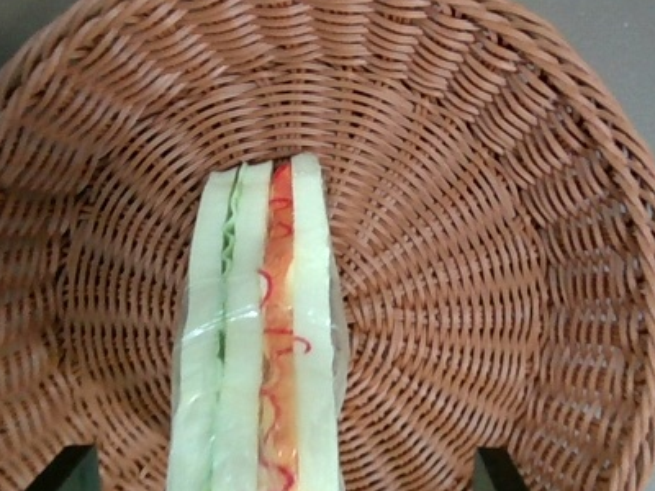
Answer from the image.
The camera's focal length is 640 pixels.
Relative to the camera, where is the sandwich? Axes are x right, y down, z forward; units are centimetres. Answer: (-2.5, 3.8, 19.4)
